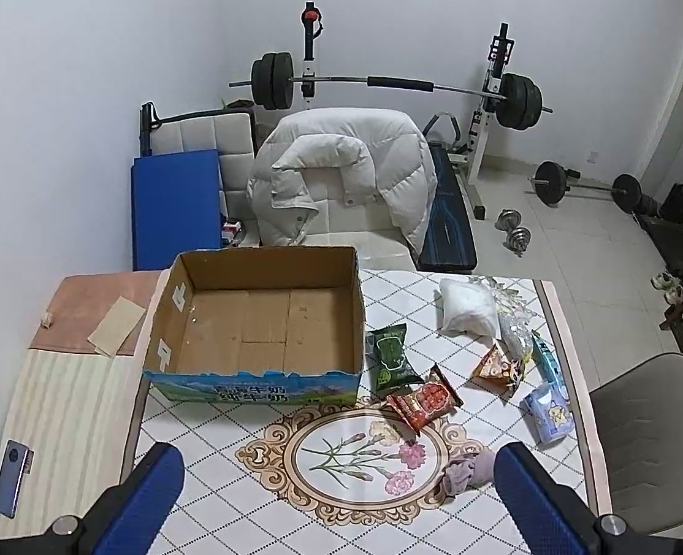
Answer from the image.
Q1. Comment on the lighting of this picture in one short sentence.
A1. The scene is evenly and brightly lit.

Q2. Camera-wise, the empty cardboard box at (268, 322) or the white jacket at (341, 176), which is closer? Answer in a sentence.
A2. The empty cardboard box is closer to the camera.

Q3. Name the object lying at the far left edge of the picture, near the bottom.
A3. A mobile phone

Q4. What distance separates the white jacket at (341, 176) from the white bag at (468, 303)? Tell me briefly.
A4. 635mm or so.

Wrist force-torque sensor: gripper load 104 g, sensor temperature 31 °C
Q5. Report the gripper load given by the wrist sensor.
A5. The gripper load is 104 g.

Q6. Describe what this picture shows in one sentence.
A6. An open, empty cardboard box and several packets sit on a floral-patterned tabletop, with a white puffer jacket over a chair and barbells behind it, and two dark blue gripper parts at the bottom.

